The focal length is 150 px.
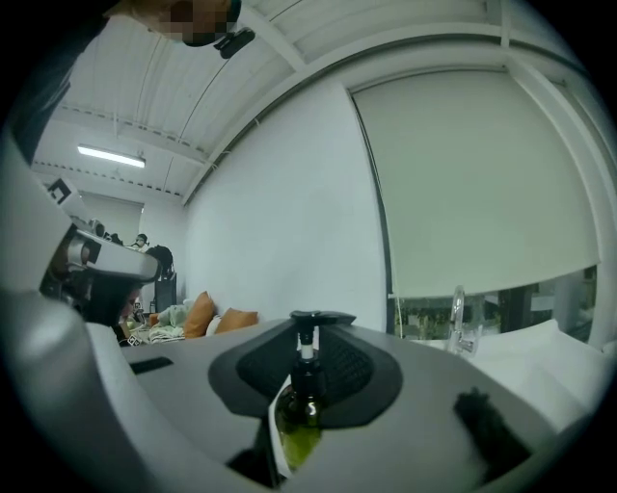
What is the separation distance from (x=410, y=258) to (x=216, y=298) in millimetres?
1627

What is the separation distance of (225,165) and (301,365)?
2.304 metres

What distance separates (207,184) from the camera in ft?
6.659

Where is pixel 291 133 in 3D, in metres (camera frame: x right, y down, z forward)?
(-0.145, -0.869, 0.935)

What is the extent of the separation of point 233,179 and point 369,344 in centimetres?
174.8

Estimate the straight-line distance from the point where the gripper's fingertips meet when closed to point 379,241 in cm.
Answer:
52.2

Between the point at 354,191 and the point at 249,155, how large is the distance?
4.097ft

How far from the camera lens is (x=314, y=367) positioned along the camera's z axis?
0.319ft

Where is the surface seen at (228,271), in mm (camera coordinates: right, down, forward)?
(-708, 208, 1152)

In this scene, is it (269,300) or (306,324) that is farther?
(269,300)

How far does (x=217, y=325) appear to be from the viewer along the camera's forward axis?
0.897 meters

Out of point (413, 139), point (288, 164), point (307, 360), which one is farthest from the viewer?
point (288, 164)

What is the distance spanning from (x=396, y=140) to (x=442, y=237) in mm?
613

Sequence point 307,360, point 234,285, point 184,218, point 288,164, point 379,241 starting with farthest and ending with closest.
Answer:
point 184,218
point 234,285
point 288,164
point 379,241
point 307,360

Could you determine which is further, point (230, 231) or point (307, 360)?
point (230, 231)

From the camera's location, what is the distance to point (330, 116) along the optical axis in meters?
0.749

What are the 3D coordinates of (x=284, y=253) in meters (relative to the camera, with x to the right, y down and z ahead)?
(-0.144, 0.037, 0.799)

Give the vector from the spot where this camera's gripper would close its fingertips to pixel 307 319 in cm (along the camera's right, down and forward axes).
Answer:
(0.4, -0.1, -0.8)

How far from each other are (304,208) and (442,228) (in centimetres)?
68.9

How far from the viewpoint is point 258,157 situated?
1140 mm

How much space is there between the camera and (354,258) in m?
0.580

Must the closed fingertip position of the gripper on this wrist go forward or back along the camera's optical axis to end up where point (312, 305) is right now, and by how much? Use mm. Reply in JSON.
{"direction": "forward", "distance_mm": 552}

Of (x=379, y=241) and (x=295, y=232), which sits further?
(x=295, y=232)

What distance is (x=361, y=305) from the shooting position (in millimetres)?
538

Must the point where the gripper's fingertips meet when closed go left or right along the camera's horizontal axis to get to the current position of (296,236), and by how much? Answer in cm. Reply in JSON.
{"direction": "left", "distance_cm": 6.9}

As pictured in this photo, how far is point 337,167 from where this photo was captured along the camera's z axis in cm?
67.5

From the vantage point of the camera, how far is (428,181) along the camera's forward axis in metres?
0.566
